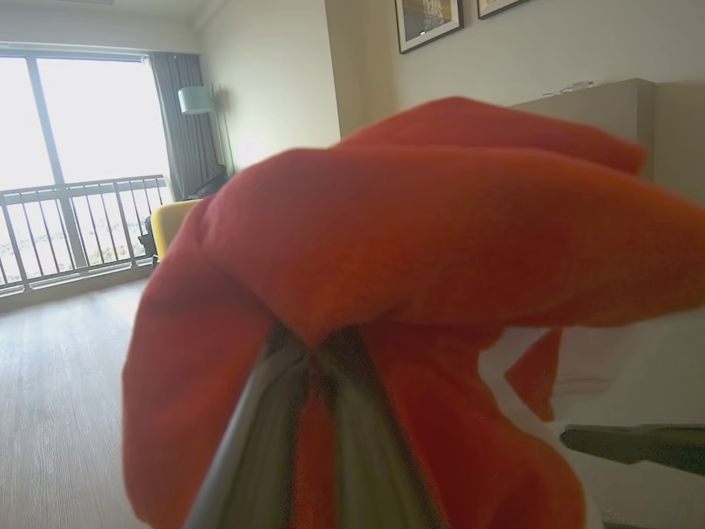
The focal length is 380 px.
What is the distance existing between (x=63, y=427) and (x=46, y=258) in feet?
7.263

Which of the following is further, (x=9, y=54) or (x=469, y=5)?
(x=9, y=54)

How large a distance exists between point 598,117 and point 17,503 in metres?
1.968

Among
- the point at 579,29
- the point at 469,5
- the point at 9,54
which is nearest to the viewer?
the point at 579,29

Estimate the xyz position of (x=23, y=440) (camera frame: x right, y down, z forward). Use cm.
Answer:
(-98.2, 53.1, 105.4)

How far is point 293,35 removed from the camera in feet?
7.594

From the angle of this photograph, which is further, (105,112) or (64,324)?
(105,112)

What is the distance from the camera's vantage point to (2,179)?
2505 mm

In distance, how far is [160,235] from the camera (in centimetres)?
246.9

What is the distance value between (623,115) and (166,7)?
125.54 inches

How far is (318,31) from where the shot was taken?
216.1 cm

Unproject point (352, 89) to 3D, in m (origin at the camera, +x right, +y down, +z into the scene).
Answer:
(-0.002, -1.039, 2.243)

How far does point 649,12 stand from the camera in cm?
131.1

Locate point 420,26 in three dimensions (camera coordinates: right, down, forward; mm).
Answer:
(360, -1252, 1981)

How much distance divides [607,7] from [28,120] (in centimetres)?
356.4

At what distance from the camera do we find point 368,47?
7.312ft

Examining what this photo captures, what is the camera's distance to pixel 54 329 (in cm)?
200.3

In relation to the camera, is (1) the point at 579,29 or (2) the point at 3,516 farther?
(1) the point at 579,29

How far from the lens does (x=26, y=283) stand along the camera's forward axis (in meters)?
2.603

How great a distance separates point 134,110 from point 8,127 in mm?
904

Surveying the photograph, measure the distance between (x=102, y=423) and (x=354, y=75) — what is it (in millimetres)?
2118

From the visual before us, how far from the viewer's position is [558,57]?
1553 millimetres

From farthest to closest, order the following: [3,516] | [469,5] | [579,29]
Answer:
[469,5] → [579,29] → [3,516]
